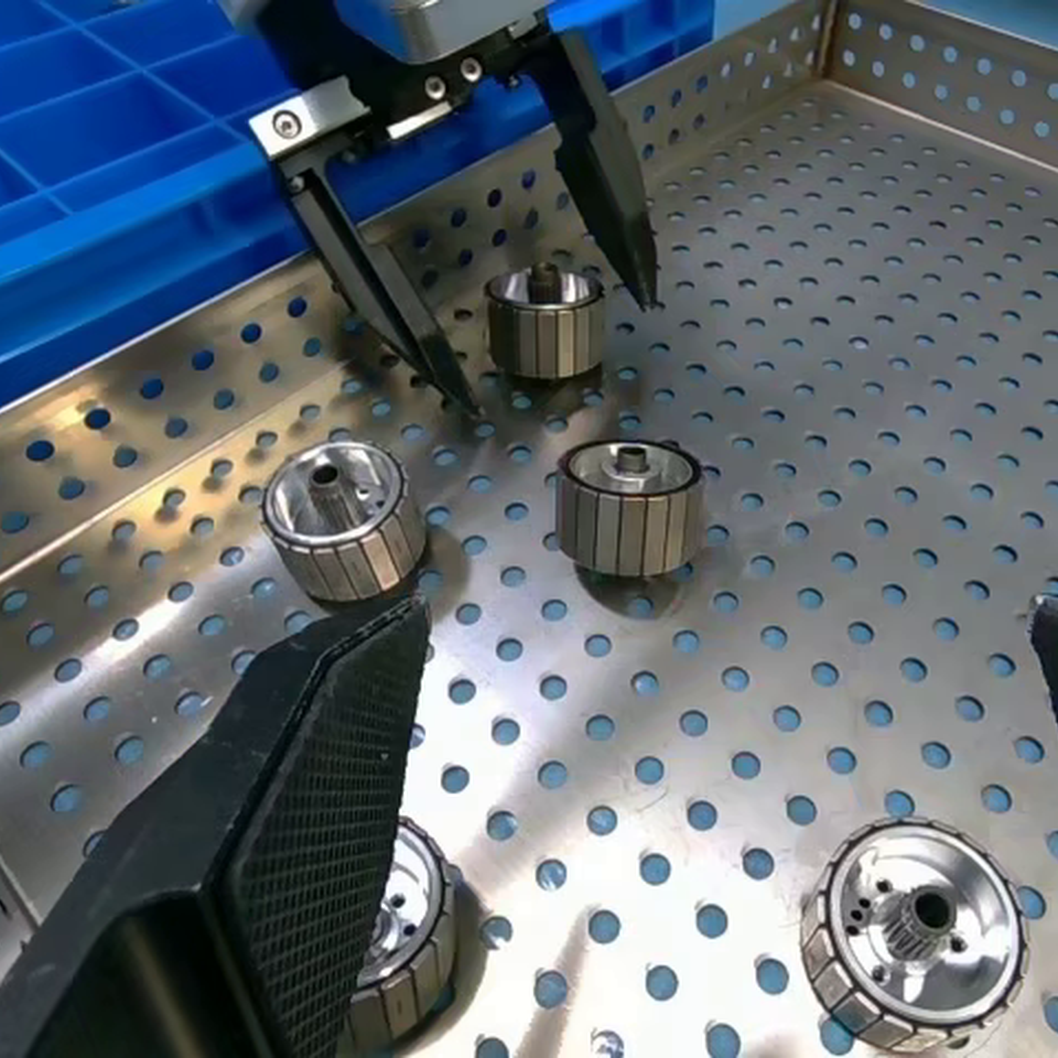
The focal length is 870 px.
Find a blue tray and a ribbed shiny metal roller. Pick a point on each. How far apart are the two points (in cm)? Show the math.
Blue tray: at (91, 232), depth ≈ 21.2 cm
Ribbed shiny metal roller: at (340, 512), depth ≈ 20.3 cm
Difference in the image plane ≈ 9.6 cm
Depth difference = 21.2 − 20.3 = 0.9 cm
Straight-line distance = √(difference in the image plane² + depth difference²) = √(9.6² + 0.9²) = 9.6 cm
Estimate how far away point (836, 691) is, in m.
0.20
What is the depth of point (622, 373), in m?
0.27
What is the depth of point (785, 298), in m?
0.29
